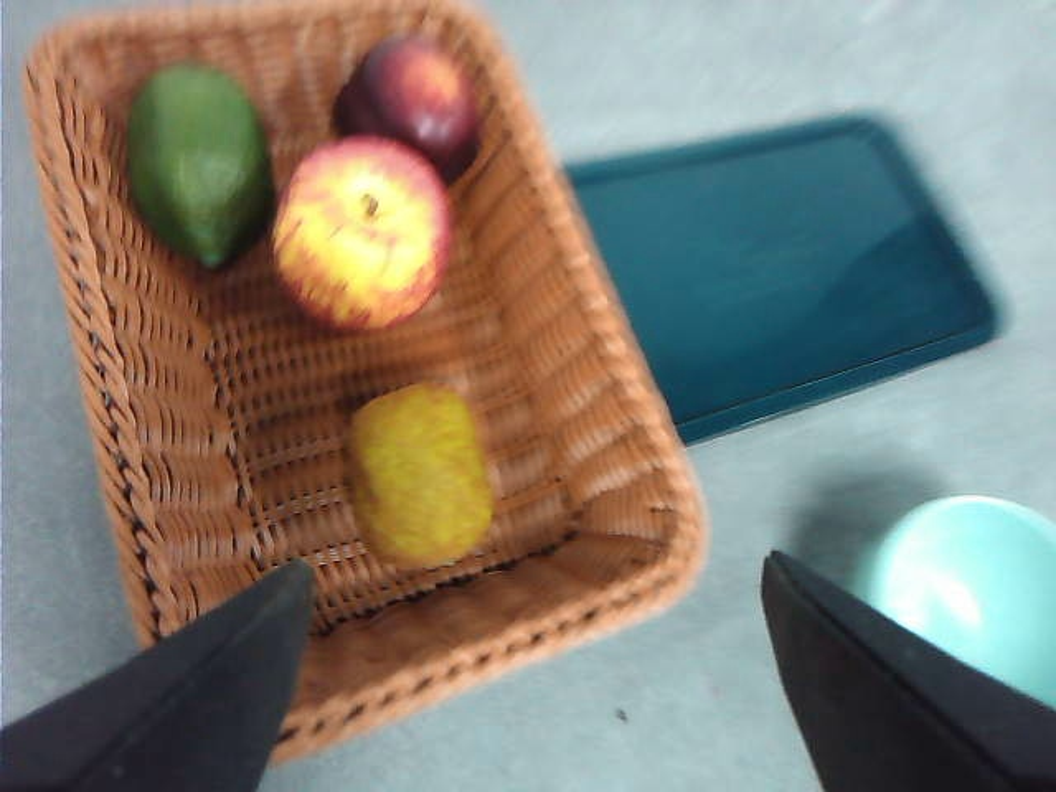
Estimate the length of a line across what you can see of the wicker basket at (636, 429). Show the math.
Physical size ≈ 20.0 cm
Edge pixels: (89, 425), (586, 229)
Apparent size = √((586 - 89)² + (425 - 229)²) = 534 px
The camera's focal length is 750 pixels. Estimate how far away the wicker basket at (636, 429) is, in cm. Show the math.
Distance from the camera = focal length × physical size / apparent size = 750 × 20.0 / 534 = 28.1 cm
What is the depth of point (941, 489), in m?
0.389
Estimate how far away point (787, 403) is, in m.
0.384
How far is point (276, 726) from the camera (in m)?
0.110
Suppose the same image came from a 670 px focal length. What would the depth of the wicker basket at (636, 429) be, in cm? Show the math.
Distance from the camera = focal length × physical size / apparent size = 670 × 20.0 / 534 = 25.1 cm
